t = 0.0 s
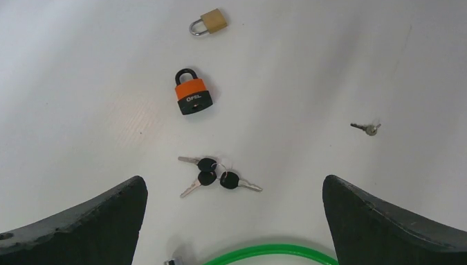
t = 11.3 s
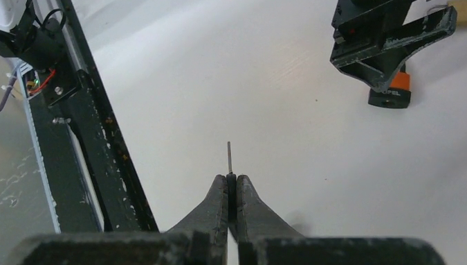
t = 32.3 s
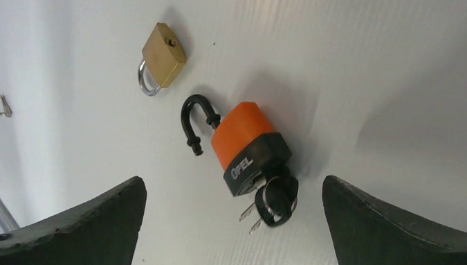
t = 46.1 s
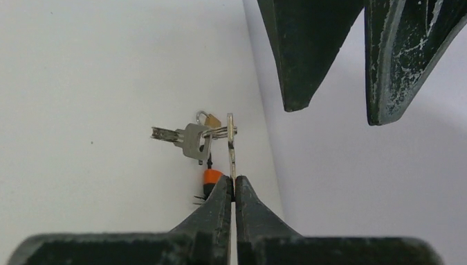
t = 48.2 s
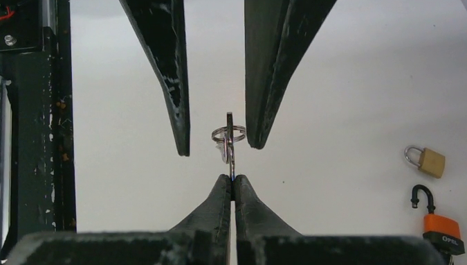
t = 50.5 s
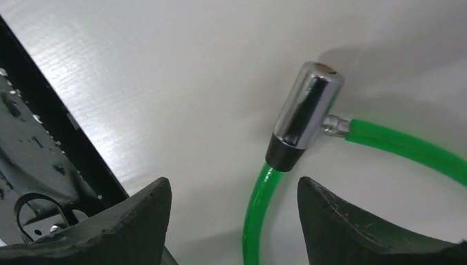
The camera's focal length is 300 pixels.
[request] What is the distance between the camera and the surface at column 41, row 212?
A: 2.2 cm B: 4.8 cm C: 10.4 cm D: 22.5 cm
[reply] D
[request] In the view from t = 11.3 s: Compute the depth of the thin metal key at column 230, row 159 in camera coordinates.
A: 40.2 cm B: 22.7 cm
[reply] A
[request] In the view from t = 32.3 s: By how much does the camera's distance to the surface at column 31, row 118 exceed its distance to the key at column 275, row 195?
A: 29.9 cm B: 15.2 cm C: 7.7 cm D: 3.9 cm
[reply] A
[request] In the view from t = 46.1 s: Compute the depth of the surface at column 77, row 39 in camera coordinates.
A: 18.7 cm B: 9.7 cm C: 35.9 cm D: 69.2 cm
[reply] C
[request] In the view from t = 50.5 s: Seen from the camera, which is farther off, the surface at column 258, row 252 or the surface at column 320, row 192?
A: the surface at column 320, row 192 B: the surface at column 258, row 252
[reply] B
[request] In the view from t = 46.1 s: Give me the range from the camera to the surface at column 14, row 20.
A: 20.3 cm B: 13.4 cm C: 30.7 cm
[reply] C
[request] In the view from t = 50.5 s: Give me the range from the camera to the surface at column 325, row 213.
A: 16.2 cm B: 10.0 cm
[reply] B
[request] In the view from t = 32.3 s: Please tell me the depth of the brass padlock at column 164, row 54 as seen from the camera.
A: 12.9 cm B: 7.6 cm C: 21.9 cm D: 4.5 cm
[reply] C
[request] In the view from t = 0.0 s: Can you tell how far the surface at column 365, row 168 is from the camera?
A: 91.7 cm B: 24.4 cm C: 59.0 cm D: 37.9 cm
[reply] D
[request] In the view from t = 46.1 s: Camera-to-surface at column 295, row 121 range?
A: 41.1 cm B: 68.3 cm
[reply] B
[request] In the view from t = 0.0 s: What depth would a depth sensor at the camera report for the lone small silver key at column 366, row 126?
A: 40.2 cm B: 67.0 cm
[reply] A
